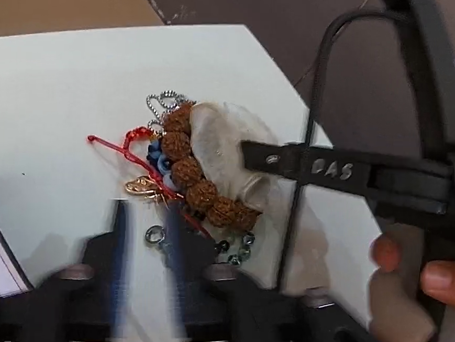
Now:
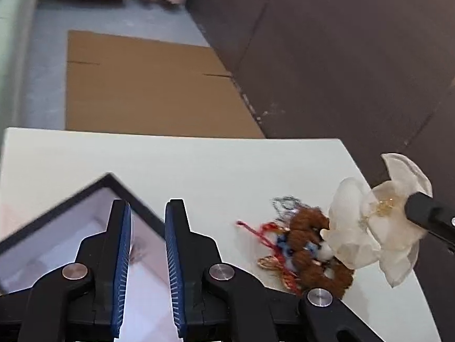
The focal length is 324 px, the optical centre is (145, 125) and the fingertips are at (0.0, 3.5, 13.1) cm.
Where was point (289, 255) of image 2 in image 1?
[166, 169]
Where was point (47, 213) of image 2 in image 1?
out of view
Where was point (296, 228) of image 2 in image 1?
[173, 130]
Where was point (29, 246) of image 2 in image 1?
out of view
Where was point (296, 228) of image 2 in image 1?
[172, 130]
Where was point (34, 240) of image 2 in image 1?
out of view
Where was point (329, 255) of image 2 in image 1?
[217, 162]
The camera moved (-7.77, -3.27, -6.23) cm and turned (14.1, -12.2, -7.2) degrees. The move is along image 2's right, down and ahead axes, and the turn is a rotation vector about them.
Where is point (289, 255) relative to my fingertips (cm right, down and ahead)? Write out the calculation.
Match in image 1: (166, 169)
Lens distortion: too large to triangulate
Estimated depth ≈ 24.7 cm
Right of the camera ≈ 12.6 cm
Down from the camera ≈ 11.4 cm
Offset = (right, down, depth) - fingertips = (12.6, 11.4, 24.7) - (0.0, 3.5, 13.1) = (12.6, 7.9, 11.6) cm
If I closed now, would that point be between the fingertips? no
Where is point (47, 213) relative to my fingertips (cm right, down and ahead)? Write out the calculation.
Match in image 1: out of view, so can't triangulate
Estimated depth ≈ 18.4 cm
Right of the camera ≈ -5.9 cm
Down from the camera ≈ 5.3 cm
Offset = (right, down, depth) - fingertips = (-5.9, 5.3, 18.4) - (0.0, 3.5, 13.1) = (-5.9, 1.8, 5.3) cm
If I closed now, would that point be between the fingertips? no
